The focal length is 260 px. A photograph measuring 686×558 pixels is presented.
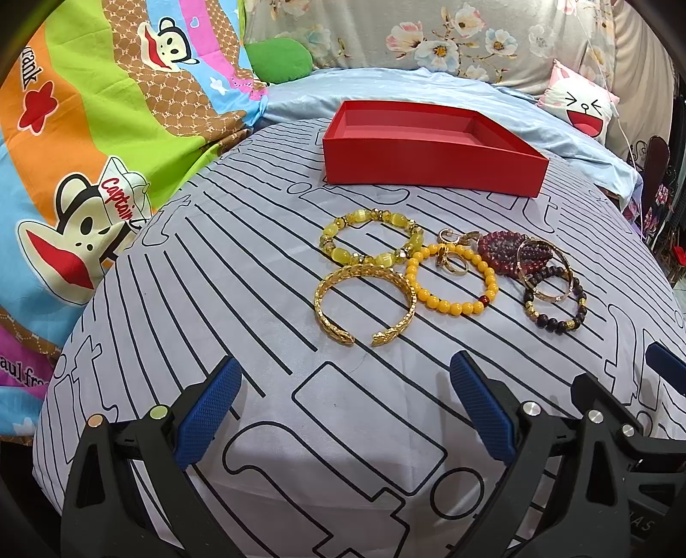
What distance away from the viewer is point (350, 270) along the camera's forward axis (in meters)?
0.17

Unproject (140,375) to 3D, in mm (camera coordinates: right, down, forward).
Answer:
(-129, 61, 123)

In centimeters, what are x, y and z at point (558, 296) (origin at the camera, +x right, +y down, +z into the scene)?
(15.8, 1.3, 14.6)

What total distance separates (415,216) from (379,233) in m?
0.04

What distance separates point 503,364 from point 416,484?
0.260 feet

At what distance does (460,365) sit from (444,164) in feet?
0.64

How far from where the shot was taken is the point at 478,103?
1.703 ft

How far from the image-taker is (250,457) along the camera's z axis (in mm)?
97

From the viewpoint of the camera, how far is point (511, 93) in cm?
84.1

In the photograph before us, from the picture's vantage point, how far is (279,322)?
0.15 m

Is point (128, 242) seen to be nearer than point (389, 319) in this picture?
No

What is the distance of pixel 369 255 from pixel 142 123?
430 millimetres

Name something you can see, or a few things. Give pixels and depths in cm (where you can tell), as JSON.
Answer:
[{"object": "yellow-green bead bracelet", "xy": [371, 241]}, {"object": "red box", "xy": [433, 168], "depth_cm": 22.7}, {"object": "gold cuff bangle", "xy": [365, 305]}, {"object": "striped grey bedspread", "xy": [240, 275], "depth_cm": 17.8}, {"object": "amber bead bracelet", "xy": [452, 279]}]

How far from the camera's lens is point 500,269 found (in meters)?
0.16

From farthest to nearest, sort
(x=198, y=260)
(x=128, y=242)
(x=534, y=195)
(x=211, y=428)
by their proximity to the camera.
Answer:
1. (x=128, y=242)
2. (x=534, y=195)
3. (x=198, y=260)
4. (x=211, y=428)

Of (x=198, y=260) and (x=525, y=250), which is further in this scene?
(x=198, y=260)

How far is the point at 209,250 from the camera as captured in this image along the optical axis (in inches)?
7.81

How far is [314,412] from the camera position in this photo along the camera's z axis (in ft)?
0.38
